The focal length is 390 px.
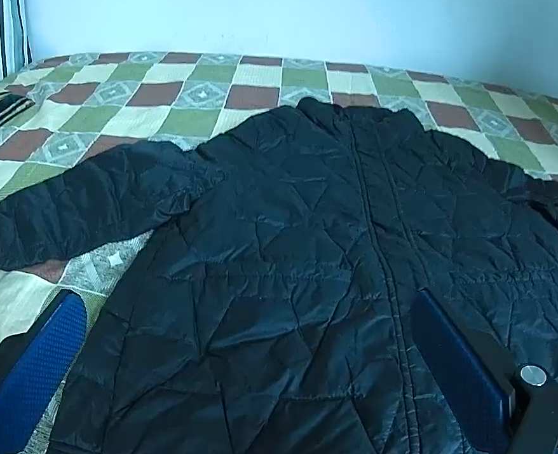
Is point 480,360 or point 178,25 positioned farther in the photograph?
point 178,25

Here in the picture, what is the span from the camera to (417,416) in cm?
25.7

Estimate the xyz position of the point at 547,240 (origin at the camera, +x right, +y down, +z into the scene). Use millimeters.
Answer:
(345, 27, 411)

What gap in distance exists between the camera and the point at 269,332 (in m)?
0.317

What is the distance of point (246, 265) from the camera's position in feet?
1.223

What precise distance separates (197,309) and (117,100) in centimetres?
56.8

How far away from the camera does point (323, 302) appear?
0.343 metres

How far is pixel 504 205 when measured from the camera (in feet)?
1.523

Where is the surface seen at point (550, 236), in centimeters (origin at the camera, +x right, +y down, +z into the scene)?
(35.5, 2.3, 41.7)

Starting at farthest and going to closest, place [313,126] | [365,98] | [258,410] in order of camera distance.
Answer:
1. [365,98]
2. [313,126]
3. [258,410]

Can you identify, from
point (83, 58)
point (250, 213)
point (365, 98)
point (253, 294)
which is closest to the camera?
point (253, 294)

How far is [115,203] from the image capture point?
447mm

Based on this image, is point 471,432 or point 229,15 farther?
point 229,15

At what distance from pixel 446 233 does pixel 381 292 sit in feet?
0.427

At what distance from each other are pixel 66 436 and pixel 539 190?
64.5 cm

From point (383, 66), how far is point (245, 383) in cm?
83.9

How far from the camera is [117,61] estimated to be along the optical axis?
878 millimetres

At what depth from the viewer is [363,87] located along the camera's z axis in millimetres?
767

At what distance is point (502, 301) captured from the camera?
1.135ft

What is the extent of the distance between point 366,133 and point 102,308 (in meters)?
0.453

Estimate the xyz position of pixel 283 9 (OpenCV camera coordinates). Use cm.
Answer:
(2.0, -51.0, 81.8)

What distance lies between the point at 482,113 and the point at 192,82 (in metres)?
0.622

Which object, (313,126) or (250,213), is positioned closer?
(250,213)
